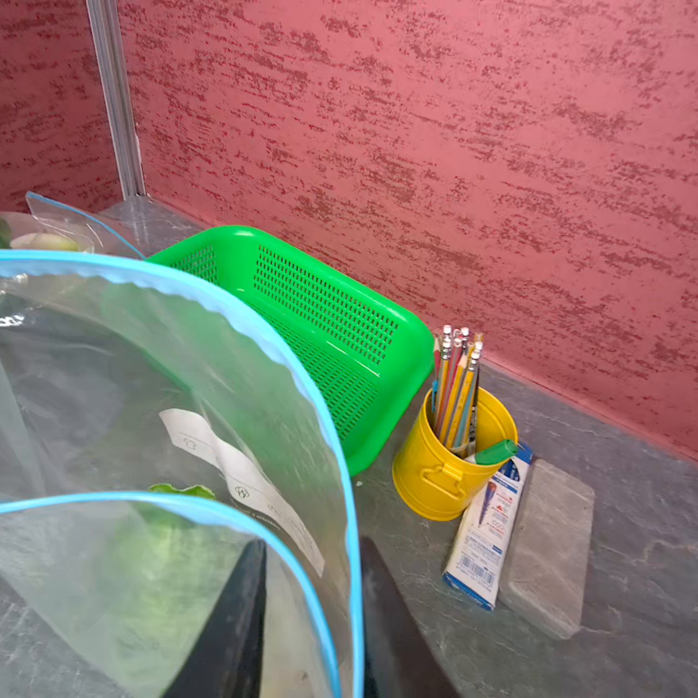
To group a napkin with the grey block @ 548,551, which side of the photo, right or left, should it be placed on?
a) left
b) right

b

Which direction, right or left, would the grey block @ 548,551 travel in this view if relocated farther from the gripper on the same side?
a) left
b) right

b

